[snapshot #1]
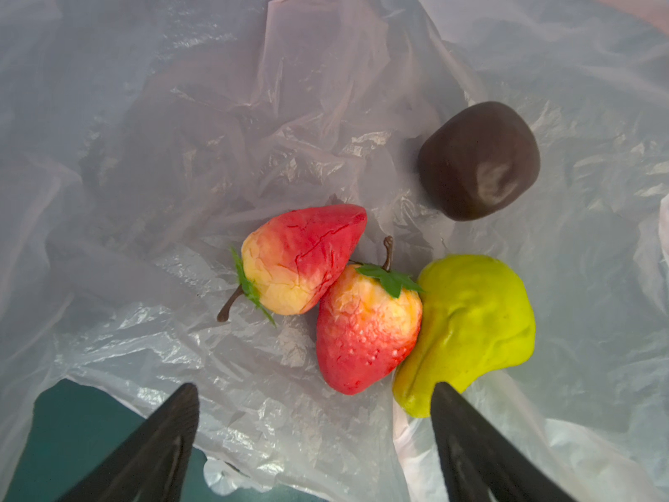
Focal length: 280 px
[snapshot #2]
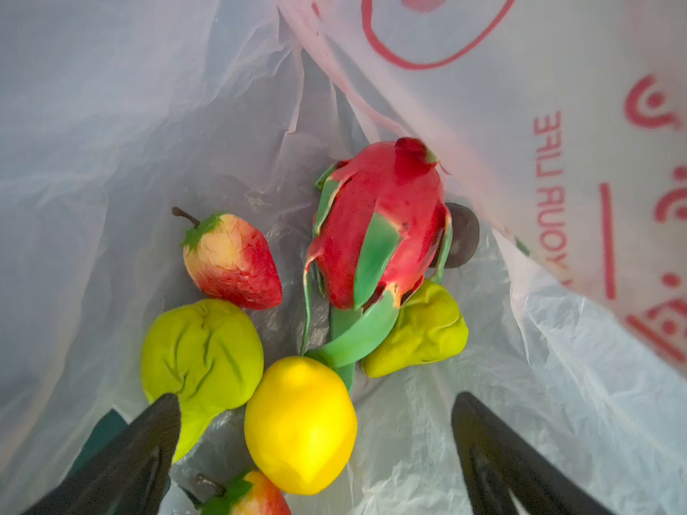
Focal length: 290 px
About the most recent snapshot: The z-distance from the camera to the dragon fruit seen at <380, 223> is 177 millimetres.
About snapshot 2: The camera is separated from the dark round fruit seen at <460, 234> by 262 millimetres.
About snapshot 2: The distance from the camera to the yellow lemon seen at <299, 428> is 167 millimetres.
